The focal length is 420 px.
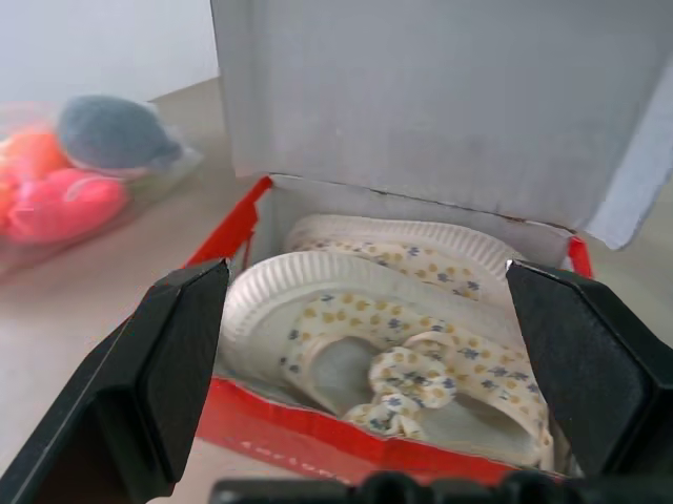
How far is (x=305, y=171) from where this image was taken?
27.5 cm

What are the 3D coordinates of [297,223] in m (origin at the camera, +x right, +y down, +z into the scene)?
(-0.027, -0.021, 0.290)

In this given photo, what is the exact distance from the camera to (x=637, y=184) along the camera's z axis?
20.1 centimetres

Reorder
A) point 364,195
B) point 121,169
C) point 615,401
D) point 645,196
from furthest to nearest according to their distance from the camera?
point 121,169
point 364,195
point 645,196
point 615,401

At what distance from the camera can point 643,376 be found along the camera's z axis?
0.203 feet

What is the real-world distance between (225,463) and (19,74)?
0.403m

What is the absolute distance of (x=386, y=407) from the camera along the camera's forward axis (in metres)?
0.185

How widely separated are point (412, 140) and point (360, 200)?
53 millimetres

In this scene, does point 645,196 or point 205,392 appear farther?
point 645,196

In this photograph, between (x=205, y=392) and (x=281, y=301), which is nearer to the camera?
(x=205, y=392)

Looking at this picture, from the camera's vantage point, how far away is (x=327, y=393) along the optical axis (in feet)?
0.665

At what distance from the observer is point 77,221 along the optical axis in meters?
0.332

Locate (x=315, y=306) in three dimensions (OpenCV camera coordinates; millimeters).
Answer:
(-10, 27, 212)

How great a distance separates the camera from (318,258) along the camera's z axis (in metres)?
0.226

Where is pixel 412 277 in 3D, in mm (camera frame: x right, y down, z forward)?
(43, 13, 229)

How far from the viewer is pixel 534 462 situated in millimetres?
180

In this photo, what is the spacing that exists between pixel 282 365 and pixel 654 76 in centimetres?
21.6

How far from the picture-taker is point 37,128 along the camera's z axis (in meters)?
0.367

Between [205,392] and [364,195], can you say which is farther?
[364,195]

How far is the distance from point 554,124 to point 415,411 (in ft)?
0.512

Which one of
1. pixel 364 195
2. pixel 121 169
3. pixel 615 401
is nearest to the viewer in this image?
pixel 615 401

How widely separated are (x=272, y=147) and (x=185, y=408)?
220mm
